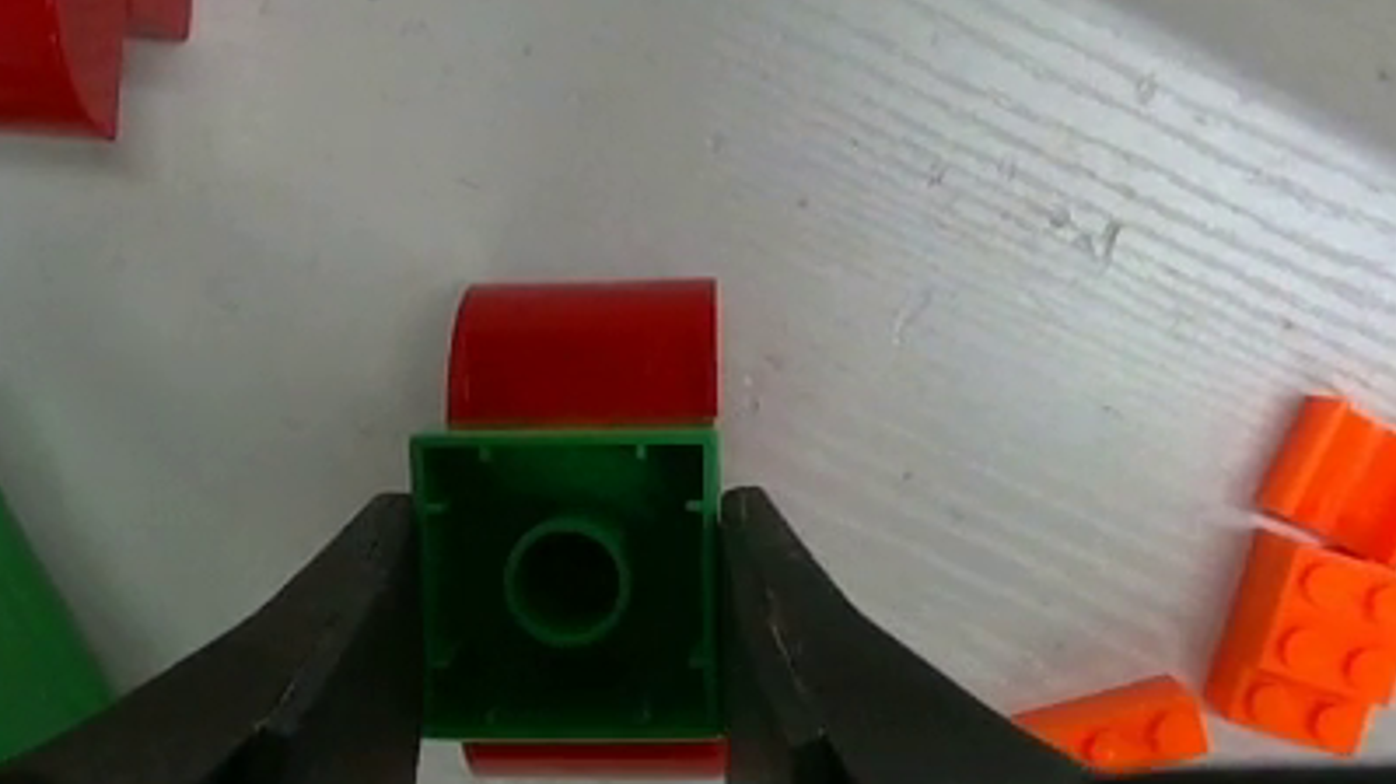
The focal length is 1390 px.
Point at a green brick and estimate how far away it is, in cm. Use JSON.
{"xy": [568, 544], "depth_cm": 14.3}
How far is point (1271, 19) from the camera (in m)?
0.173
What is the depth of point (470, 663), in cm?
14.2
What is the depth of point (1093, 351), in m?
0.176
